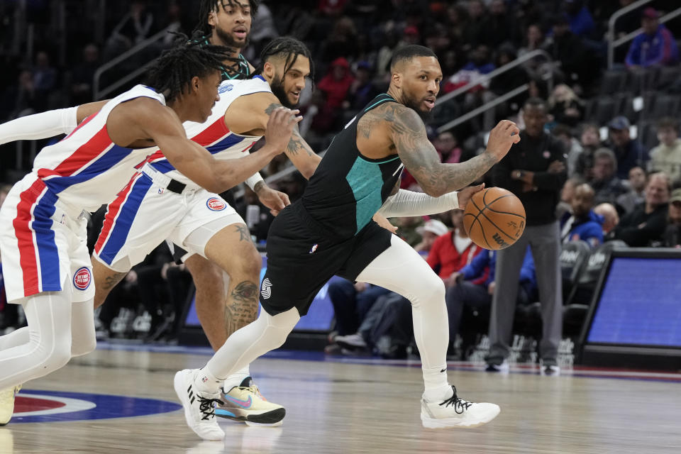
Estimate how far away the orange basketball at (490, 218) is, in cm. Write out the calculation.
Endpoints: (494, 187), (494, 250)
True size ≈ 30.6 cm
Size in the image = 250 - 187 = 63 px
Focal length ≈ 1860 px
Distance from the camera = focal length * true size / size in the image = 1860 * 30.6 / 63 = 903.4 cm
